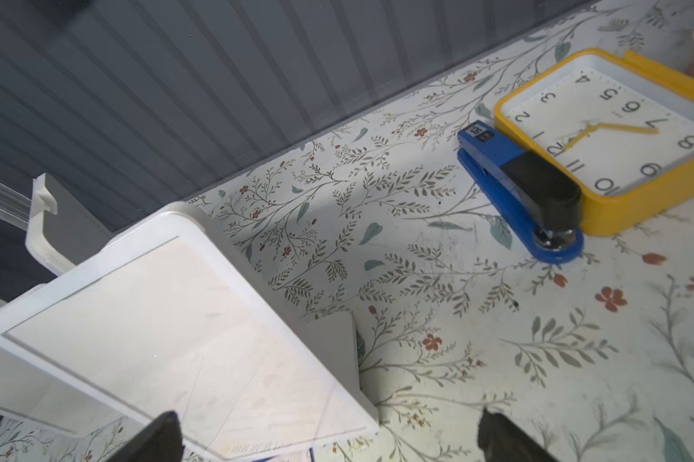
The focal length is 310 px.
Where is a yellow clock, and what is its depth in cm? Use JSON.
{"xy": [639, 129], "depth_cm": 23.3}
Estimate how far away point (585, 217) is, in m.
0.237
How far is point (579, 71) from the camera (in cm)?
28.7
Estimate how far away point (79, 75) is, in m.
0.465
